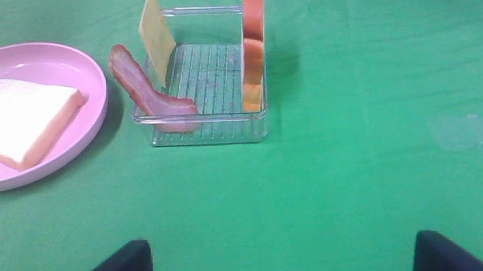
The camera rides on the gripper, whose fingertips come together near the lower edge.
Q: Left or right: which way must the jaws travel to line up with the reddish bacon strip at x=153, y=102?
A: Left, that's it.
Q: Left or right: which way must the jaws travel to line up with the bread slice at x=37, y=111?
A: Left, that's it.
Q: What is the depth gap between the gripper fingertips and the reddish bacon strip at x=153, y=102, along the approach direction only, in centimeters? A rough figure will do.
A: 33 centimeters in the pointing direction.
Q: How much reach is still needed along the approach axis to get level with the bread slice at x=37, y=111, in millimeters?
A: It's 343 millimeters.
